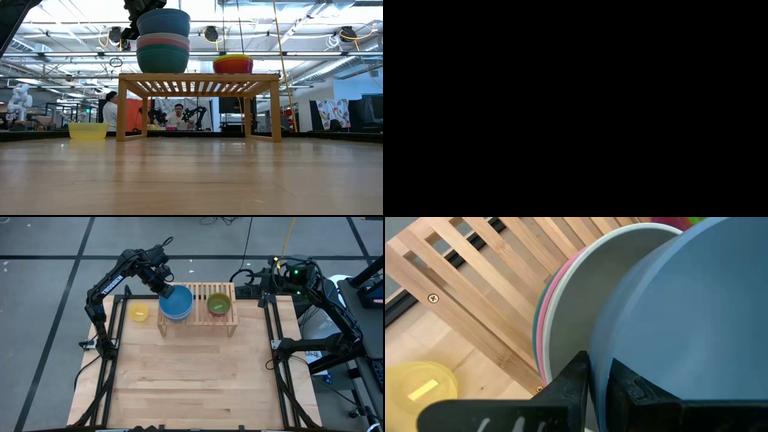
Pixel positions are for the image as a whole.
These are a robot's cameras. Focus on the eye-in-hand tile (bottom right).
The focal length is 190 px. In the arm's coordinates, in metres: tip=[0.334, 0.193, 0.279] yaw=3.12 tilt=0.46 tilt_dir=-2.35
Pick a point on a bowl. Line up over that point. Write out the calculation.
Bowl: pixel (672, 324)
Going straight down, the gripper lands at: (569, 348)
Offset right in the picture ≈ 0.063 m
Offset up in the picture ≈ 0.019 m
Picture right, in the arm's axes = (cos(yaw), sin(yaw)) = (cos(3.12), sin(3.12)) = (-1.000, 0.022)
Picture up, in the arm's axes = (-sin(yaw), cos(yaw)) = (-0.022, -1.000)
Move = offset right · picture right + offset up · picture up = 0.063 · (-1.000, 0.022) + 0.019 · (-0.022, -1.000) = (-0.063, -0.018) m
Target = tip + move = (0.334, 0.193) + (-0.063, -0.018) = (0.271, 0.175) m
Distance to move = √((-0.063)² + (-0.018)²) = 0.066 m
Already lined up (within 0.02 m)? 0.066 ≥ 0.02, so no
